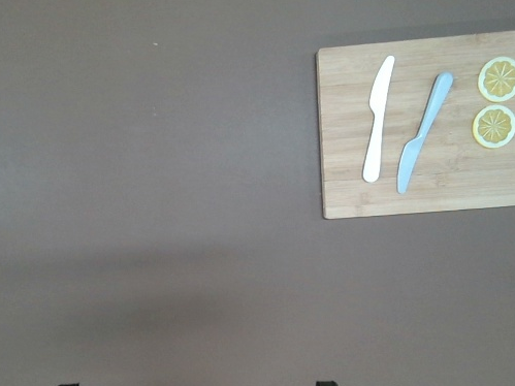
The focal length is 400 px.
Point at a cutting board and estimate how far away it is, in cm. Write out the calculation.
Location: (459, 174)
Edge pixels: (431, 38), (444, 210)
Size in pixels = √((444 - 431)² + (210 - 38)²) = 172 px
Real size ≈ 24.1 cm
Distance = focal length × real size / size in pixels = 400 × 24.1 / 172 = 56.0 cm
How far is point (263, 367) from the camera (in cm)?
63.2
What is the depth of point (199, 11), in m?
0.562
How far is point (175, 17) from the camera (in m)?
0.564
